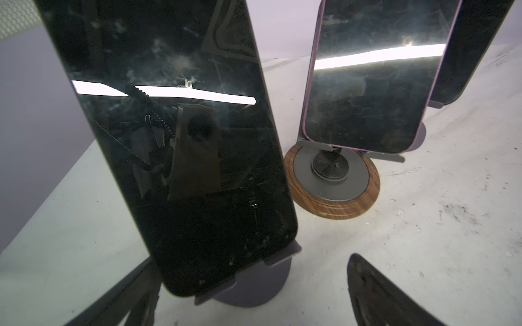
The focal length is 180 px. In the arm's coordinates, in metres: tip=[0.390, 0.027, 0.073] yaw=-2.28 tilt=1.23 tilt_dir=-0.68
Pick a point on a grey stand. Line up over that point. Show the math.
Grey stand: pixel (256, 284)
Spot straight below the gripper: (255, 266)
Gap right in the picture ≈ -0.004 m
Gap up in the picture ≈ 0.005 m, ignoring height (the point only appears below the landing spot because of the viewpoint)
Picture right, in the arm's axes = (cos(yaw), sin(yaw)) = (cos(-2.28), sin(-2.28)) = (-0.651, -0.759)
Picture up, in the arm's axes = (-sin(yaw), cos(yaw)) = (0.759, -0.651)
Move = gap right × picture right + gap up × picture up = -0.004 × (-0.651, -0.759) + 0.005 × (0.759, -0.651) = (0.006, 0.000) m
New position = tip + move = (0.390, 0.027) + (0.006, 0.000) = (0.396, 0.027) m
Distance to move = √(0.006² + 0.000²) = 0.006 m
Lined up already (within 0.02 m)? 0.006 < 0.02, so yes
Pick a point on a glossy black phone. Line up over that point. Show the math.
Glossy black phone: pixel (160, 61)
Spot straight below the gripper: (255, 266)
Gap right in the picture ≈ -0.029 m
Gap up in the picture ≈ 0.046 m
Picture right, in the arm's axes = (cos(yaw), sin(yaw)) = (cos(-2.28), sin(-2.28)) = (-0.651, -0.759)
Picture up, in the arm's axes = (-sin(yaw), cos(yaw)) = (0.759, -0.651)
Move = gap right × picture right + gap up × picture up = -0.029 × (-0.651, -0.759) + 0.046 × (0.759, -0.651) = (0.054, -0.008) m
New position = tip + move = (0.390, 0.027) + (0.054, -0.008) = (0.444, 0.019) m
Distance to move = √(0.054² + (-0.008)²) = 0.055 m
Lined up already (within 0.02 m)? 0.055 ≥ 0.02, so no
